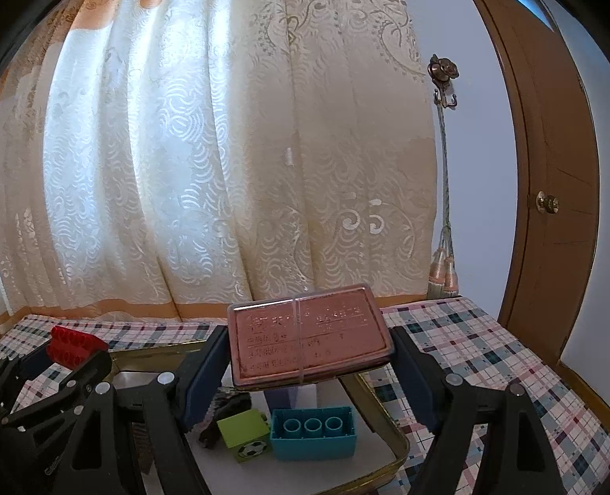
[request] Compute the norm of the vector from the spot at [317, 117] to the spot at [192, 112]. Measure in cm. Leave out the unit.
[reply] 17.5
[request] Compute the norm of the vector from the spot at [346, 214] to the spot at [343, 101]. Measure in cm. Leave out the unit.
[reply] 16.3
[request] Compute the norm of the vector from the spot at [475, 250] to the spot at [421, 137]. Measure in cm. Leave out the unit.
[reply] 30.6
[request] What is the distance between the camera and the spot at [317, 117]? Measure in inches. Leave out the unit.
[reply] 11.5
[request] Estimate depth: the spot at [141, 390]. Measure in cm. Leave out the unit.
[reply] 5.8
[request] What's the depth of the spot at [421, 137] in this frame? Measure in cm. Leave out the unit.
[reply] 30.6
